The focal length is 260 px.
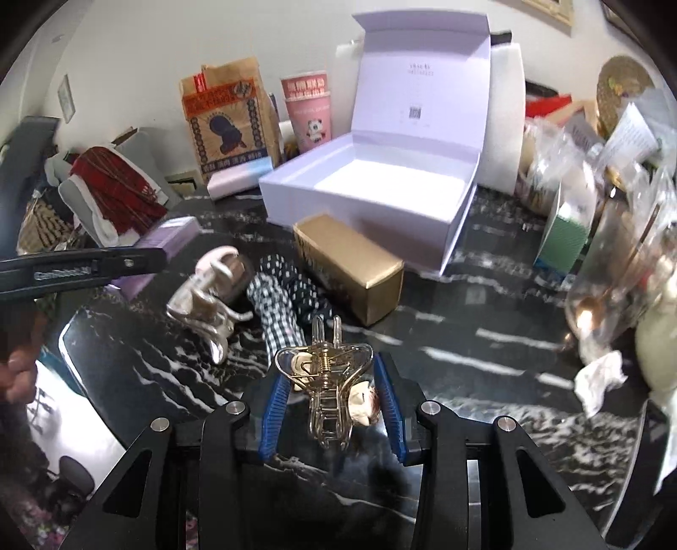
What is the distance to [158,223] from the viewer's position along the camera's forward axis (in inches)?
15.66

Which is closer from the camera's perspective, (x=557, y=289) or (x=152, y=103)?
(x=557, y=289)

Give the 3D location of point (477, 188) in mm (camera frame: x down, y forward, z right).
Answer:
(-156, 340, 223)

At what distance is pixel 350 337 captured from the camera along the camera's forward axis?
0.198 meters

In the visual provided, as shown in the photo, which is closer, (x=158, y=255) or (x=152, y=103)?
(x=158, y=255)

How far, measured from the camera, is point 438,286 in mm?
222

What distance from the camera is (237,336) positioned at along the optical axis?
0.210 meters

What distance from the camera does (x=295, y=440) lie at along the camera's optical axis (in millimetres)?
148

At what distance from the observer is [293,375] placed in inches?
4.13

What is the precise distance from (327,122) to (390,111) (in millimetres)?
125

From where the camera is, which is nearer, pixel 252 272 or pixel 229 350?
pixel 229 350

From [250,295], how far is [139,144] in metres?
1.082

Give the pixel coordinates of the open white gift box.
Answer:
(368, 198)

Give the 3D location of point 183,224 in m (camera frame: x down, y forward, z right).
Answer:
(-0.054, 0.186, -0.125)

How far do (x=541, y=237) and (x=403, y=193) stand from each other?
0.662 ft

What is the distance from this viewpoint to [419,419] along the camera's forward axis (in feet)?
0.227

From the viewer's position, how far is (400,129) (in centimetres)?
35.4

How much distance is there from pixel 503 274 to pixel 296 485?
254 mm
